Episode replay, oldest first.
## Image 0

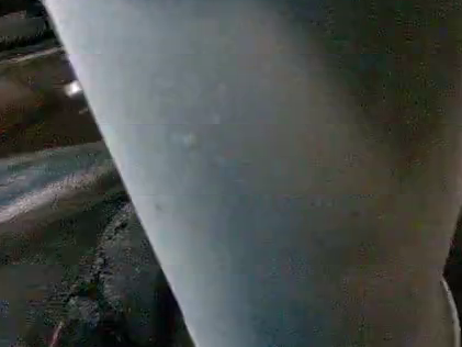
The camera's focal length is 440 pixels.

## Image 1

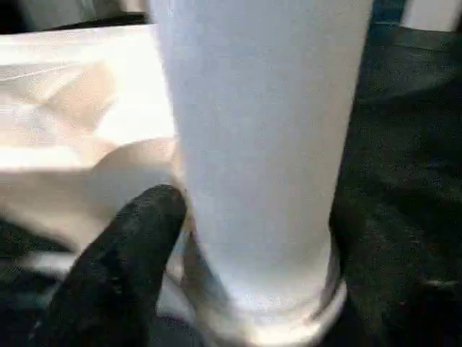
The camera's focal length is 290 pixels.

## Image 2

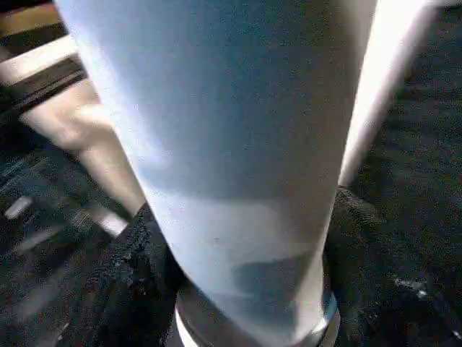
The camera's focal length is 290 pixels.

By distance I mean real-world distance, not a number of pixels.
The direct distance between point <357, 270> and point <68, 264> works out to 0.15 m.
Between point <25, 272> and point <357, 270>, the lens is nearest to point <357, 270>.
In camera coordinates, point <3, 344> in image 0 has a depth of 0.16 m.
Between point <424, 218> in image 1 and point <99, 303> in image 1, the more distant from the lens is point <424, 218> in image 1.
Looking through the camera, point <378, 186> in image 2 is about 0.17 m away.
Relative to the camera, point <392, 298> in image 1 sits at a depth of 0.07 m.
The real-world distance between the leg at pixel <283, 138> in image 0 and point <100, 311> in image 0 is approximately 0.04 m.
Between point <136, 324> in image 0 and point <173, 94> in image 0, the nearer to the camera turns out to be point <173, 94> in image 0.
